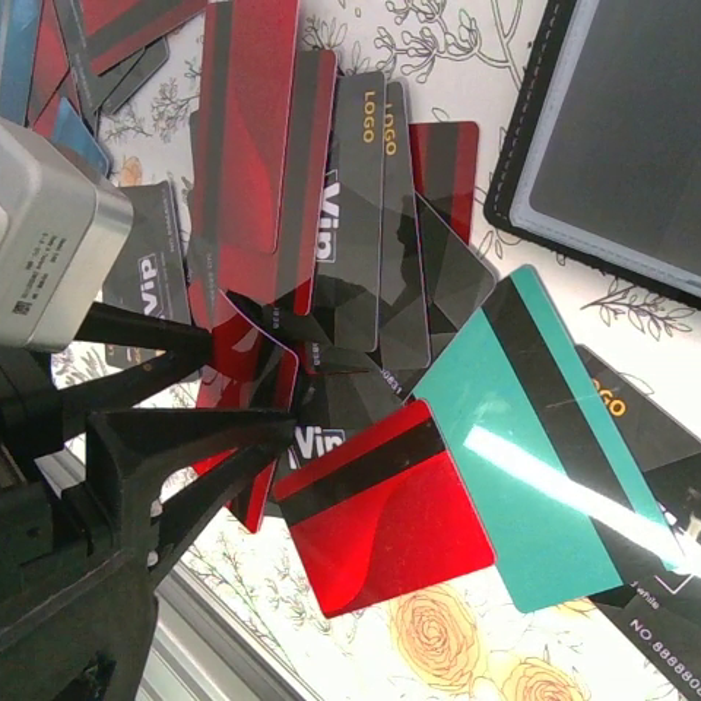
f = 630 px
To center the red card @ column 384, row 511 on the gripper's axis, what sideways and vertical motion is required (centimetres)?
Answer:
left by 2.2 centimetres, then down by 6.4 centimetres
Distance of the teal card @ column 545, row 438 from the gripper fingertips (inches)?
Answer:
around 3.2 inches
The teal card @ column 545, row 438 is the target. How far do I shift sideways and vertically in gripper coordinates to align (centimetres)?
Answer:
right by 2.6 centimetres, then down by 2.2 centimetres
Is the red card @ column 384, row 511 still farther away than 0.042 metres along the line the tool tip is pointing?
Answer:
yes
